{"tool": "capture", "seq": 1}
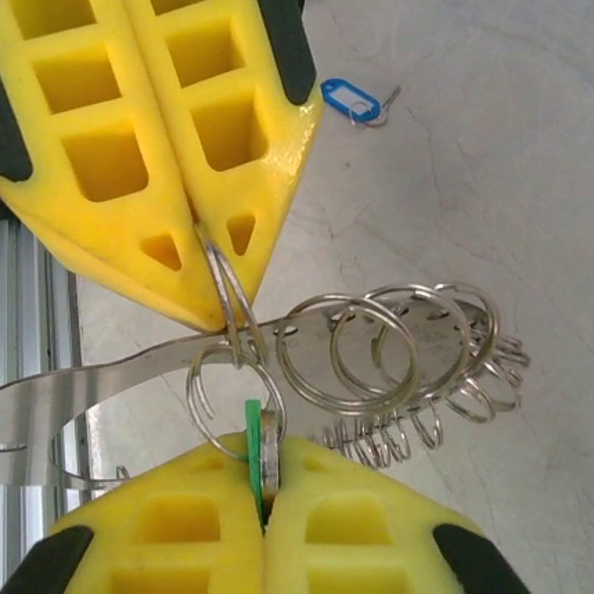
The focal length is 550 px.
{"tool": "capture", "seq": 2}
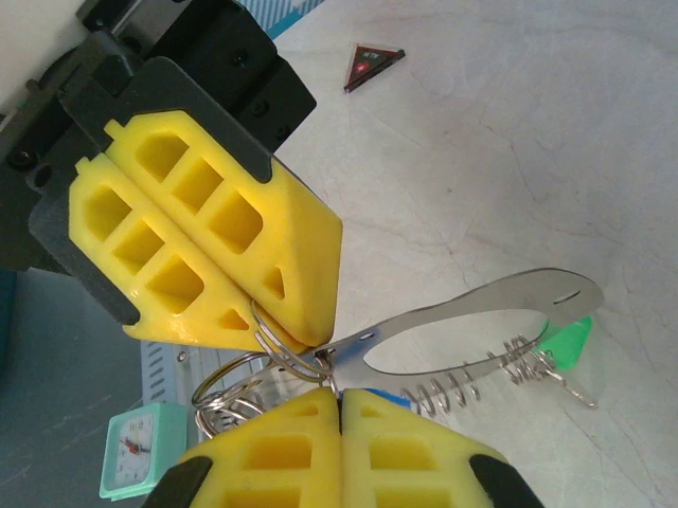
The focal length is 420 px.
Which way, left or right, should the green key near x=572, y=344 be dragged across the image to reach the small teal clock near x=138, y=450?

Left

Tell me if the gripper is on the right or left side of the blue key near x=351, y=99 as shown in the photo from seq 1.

Left

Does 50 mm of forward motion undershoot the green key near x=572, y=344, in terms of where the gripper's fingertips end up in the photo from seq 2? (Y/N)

Y

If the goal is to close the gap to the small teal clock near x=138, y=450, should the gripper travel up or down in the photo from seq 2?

Down

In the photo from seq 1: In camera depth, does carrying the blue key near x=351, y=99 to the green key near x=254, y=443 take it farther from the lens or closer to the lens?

Closer

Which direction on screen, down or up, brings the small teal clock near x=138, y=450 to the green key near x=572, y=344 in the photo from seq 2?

Up

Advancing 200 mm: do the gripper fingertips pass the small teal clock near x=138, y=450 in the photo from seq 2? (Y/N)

Y

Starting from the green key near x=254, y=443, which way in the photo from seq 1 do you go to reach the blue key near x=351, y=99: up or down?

Up

